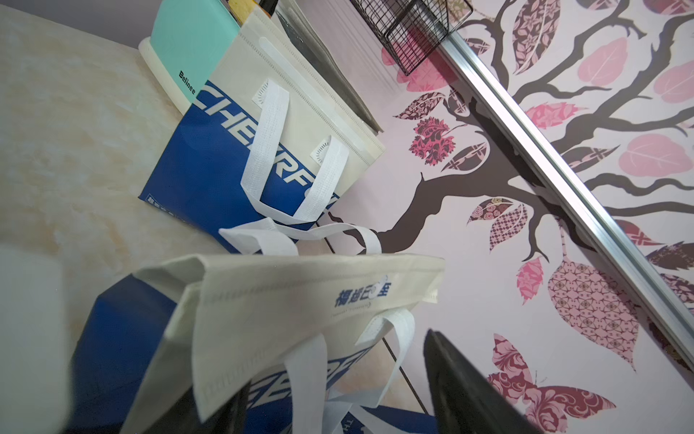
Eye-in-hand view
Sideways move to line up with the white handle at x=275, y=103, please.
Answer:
6.7 centimetres left
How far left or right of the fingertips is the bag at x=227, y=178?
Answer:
13.7 centimetres left
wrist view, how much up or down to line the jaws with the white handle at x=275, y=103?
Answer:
6.6 centimetres up
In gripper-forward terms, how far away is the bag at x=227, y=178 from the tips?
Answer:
Around 21.6 centimetres
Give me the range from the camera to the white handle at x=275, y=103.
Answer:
Around 25.1 centimetres
